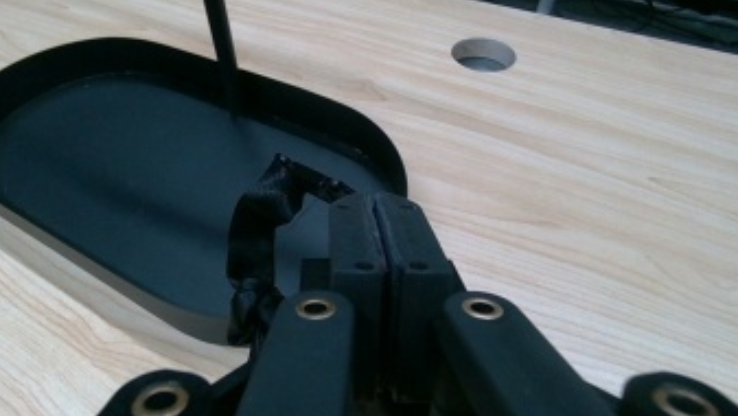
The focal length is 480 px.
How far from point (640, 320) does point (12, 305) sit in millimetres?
307

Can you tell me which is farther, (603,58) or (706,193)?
(603,58)

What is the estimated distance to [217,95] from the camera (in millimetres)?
330

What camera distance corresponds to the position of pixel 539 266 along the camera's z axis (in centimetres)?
25.1

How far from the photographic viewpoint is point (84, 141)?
0.303 metres

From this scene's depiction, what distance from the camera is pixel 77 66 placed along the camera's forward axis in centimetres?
33.9

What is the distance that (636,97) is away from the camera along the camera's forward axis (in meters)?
0.350

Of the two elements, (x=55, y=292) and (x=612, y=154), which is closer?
(x=55, y=292)

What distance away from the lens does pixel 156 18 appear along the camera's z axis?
16.38 inches

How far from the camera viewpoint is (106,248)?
9.70 inches

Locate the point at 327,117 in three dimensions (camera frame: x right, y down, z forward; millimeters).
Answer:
(-26, -56, 294)

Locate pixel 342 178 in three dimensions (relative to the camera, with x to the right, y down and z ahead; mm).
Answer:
(-16, -18, 286)

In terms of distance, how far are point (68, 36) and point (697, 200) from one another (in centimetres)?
48.2

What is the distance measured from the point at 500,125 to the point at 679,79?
15.0 centimetres

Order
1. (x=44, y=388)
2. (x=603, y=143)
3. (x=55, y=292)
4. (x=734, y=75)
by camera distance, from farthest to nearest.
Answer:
(x=734, y=75), (x=603, y=143), (x=55, y=292), (x=44, y=388)

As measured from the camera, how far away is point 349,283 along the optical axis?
0.080 meters

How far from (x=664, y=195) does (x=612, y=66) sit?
13.4 centimetres
